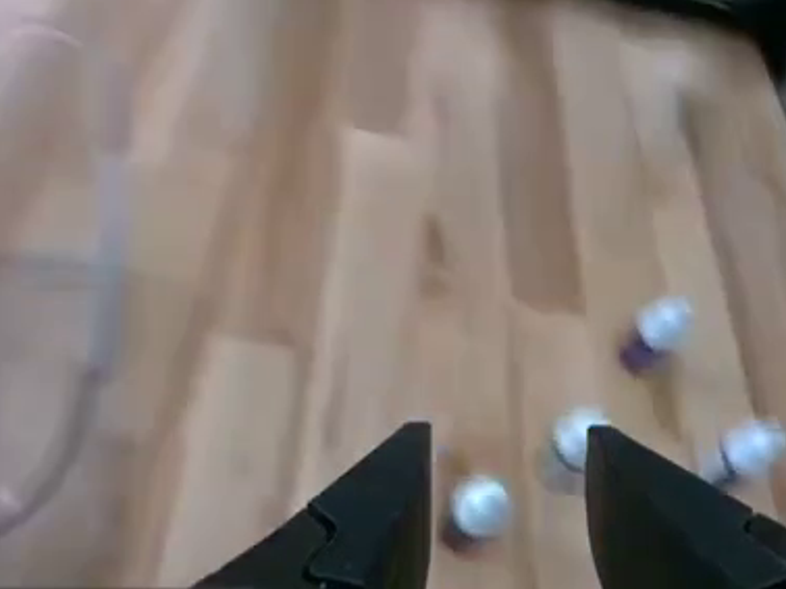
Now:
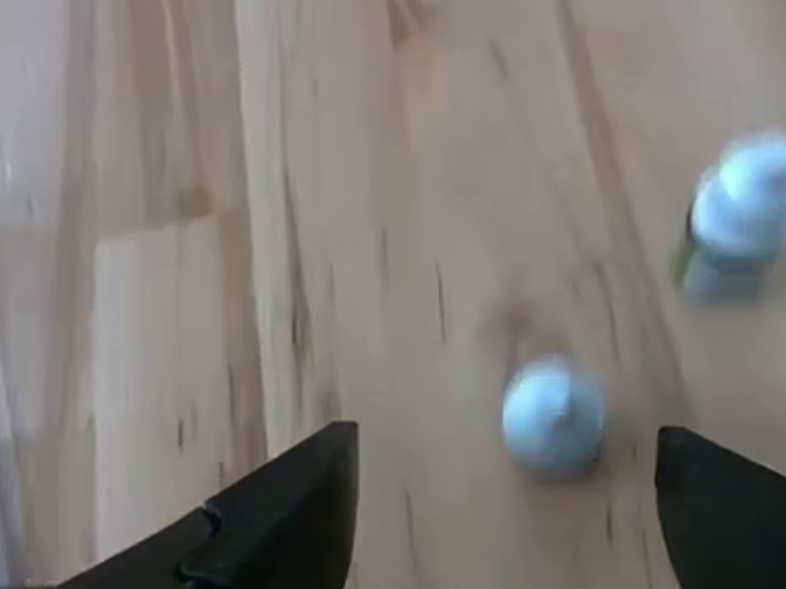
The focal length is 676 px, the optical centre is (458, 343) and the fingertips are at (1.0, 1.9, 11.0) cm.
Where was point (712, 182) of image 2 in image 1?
[566, 423]
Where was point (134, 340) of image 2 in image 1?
[226, 404]
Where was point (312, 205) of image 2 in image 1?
[355, 363]
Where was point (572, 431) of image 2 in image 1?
[499, 515]
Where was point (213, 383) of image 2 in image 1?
[273, 446]
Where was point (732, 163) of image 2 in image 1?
[578, 417]
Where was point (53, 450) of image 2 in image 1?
[152, 456]
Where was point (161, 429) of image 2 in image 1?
[232, 465]
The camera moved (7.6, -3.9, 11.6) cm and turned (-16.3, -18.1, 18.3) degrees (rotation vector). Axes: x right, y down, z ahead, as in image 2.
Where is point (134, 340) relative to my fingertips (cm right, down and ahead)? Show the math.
Same point in image 1: (226, 404)
Lens distortion: small
Corrected for the turn = (226, 404) rotated by (16.3, 18.1, -18.3) degrees = (444, 247)
Disparity in x = 444 - 134 = 310 px
Pixels from centre = 444 - 458 = -14 px
Depth = (focal length × move right - pixels from centre × move ahead) / disparity = (676 × 7.6 - (-14) × 11.6) / 310 = (5137.6 - (-162.4)) / 310 = 5300 / 310 = 17.1 cm
Right of the camera = (x - centre x) × depth / focal length = (134 - 458) × 17.1 / 676 = -8.2 cm
Down from the camera = (y - centre y) × depth / focal length = (340 - 343) × 17.1 / 676 = -0.1 cm
From the fingertips = (right, down, depth) - fingertips = (-8.2, -0.1, 17.1) - (1.0, 1.9, 11.0) = (-9.2, -2.0, 6.1) cm
Between the fingers? no
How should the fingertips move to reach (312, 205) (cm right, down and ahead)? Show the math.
Same point in image 1: (355, 363)
Lens distortion: small
Corrected for the turn = (355, 363) rotated by (16.3, 18.1, -18.3) degrees = (548, 166)
Disparity in x = 548 - 312 = 236 px
Pixels from centre = 548 - 458 = 90 px
Depth = (focal length × move right - pixels from centre × move ahead) / disparity = (676 × 7.6 - 90 × 11.6) / 236 = (5137.6 - 1044) / 236 = 4093.6 / 236 = 17.3 cm
Right of the camera = (x - centre x) × depth / focal length = (312 - 458) × 17.3 / 676 = -3.7 cm
Down from the camera = (y - centre y) × depth / focal length = (205 - 343) × 17.3 / 676 = -3.5 cm
From the fingertips = (right, down, depth) - fingertips = (-3.7, -3.5, 17.3) - (1.0, 1.9, 11.0) = (-4.7, -5.4, 6.3) cm
Between the fingers? no
